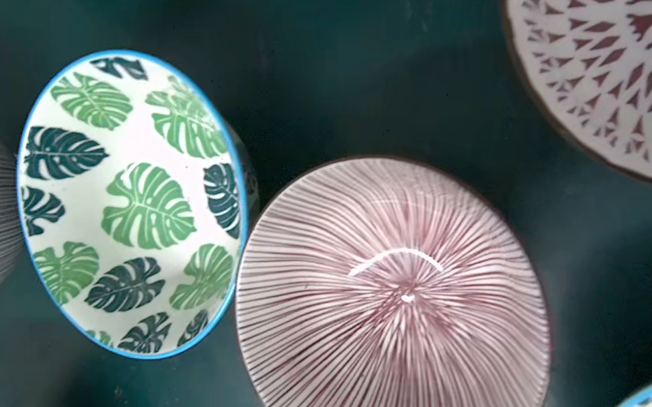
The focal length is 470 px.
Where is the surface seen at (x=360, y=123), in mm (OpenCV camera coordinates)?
(17, -34, 221)

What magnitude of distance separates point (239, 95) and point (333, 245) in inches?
3.60

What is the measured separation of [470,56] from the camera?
0.20 m

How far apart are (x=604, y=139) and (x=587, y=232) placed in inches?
2.48

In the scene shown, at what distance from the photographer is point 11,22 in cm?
29.5

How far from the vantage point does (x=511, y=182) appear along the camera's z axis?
0.652 feet

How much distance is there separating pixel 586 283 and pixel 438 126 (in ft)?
0.29

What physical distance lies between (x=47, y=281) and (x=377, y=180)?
162 mm

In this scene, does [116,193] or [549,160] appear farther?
[116,193]

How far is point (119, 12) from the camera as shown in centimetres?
26.4

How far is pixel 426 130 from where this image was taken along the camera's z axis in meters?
0.21

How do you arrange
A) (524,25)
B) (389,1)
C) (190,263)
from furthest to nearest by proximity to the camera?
(190,263) > (389,1) > (524,25)

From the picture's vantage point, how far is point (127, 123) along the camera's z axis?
9.43 inches

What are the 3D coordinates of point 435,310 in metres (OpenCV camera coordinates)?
(0.049, 0.044, 0.202)

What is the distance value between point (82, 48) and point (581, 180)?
0.27 meters

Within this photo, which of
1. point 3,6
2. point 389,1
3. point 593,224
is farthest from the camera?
point 3,6

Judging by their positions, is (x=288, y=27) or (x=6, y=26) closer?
(x=288, y=27)

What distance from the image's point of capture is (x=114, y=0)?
26.5 centimetres

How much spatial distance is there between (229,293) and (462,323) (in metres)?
0.10

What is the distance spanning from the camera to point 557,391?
0.660ft

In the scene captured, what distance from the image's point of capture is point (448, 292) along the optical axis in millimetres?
199

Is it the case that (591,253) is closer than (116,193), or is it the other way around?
(591,253)

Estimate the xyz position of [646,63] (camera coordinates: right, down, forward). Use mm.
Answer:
(110, -45, 159)
